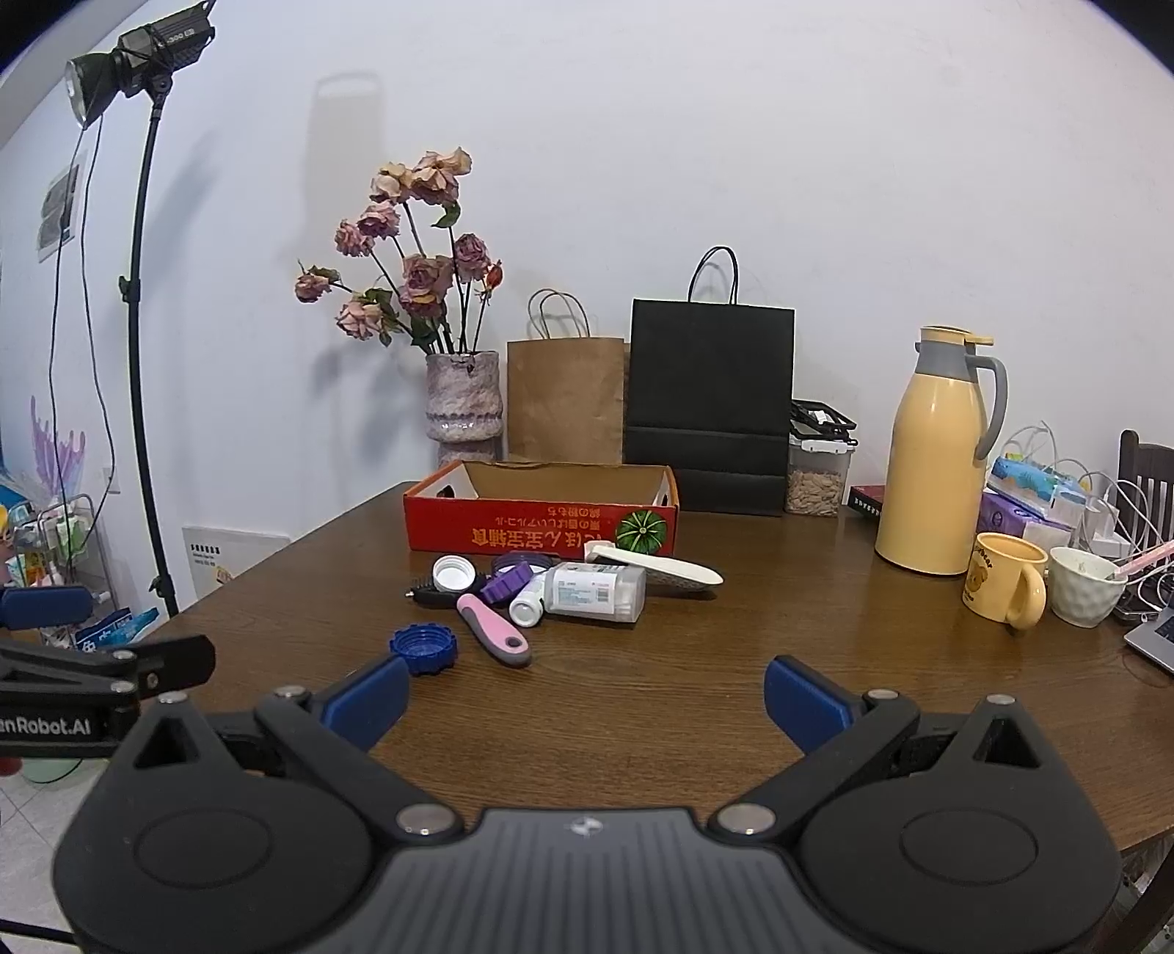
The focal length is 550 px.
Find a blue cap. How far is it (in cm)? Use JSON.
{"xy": [425, 647], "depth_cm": 41.8}
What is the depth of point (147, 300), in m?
1.003
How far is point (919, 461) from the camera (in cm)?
57.9
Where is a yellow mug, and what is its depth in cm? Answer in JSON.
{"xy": [1004, 581], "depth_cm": 45.4}
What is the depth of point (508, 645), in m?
0.423
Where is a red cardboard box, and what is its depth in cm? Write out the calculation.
Location: (470, 508)
Endpoints: (404, 506), (677, 513)
Size in the image = √((677 - 404)² + (513 - 506)²) = 273 px
Real size ≈ 32.3 cm
Depth = focal length × real size / size in the image = 550 × 32.3 / 273 = 65.1 cm
